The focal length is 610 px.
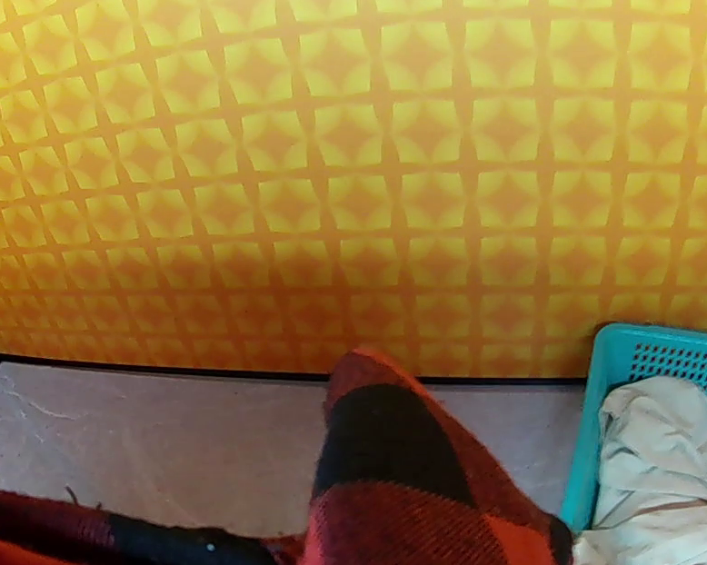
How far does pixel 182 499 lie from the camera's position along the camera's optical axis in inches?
25.62

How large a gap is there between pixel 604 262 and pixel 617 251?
0.019 metres

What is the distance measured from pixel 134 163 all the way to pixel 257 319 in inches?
9.59

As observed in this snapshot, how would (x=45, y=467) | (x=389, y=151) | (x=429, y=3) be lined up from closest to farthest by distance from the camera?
(x=429, y=3) → (x=389, y=151) → (x=45, y=467)

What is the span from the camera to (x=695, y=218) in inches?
21.88

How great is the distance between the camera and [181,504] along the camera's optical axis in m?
0.644

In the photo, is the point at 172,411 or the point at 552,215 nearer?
the point at 552,215

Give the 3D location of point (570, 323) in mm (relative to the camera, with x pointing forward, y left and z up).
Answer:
(667, -250, -47)

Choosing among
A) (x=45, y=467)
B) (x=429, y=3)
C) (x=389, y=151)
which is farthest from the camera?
(x=45, y=467)

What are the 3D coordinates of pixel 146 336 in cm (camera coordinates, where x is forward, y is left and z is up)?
(81.3, 28.4, -7.6)

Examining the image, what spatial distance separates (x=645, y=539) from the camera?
486 mm

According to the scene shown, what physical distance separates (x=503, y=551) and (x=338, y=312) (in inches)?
25.15

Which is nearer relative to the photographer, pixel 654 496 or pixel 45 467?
pixel 654 496

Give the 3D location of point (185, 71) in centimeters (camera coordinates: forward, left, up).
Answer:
(56.1, 16.1, 20.9)

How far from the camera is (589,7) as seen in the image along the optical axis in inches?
17.82

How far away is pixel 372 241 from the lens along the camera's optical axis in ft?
2.128

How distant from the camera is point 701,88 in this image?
472 mm

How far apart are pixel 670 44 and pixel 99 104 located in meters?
0.579

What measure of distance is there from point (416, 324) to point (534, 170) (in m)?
0.235

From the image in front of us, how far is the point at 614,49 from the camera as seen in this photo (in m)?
0.471

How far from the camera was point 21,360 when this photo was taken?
0.902 meters

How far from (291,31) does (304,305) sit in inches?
12.89
